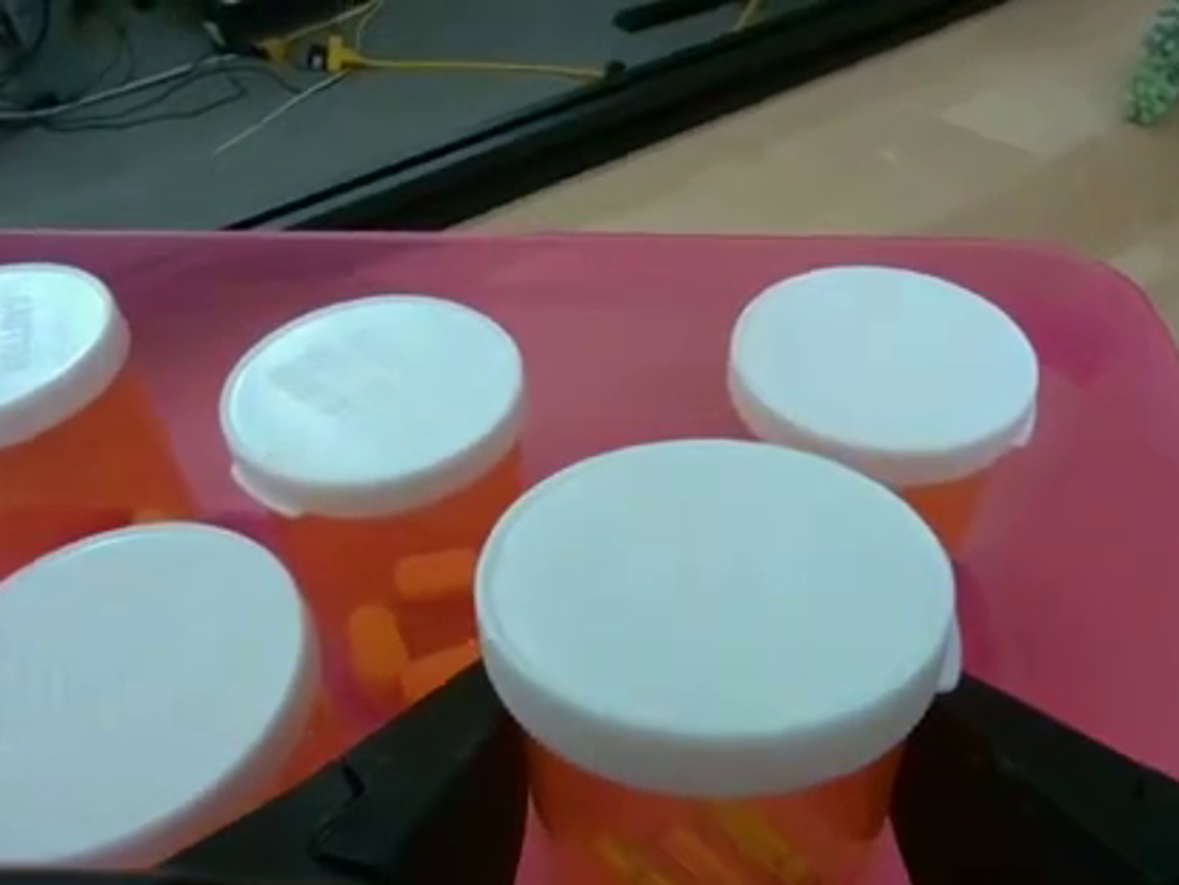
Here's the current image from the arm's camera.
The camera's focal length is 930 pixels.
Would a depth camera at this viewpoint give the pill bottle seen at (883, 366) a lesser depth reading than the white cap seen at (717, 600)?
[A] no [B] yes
[A] no
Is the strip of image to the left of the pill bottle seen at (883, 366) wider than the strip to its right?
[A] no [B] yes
[B] yes
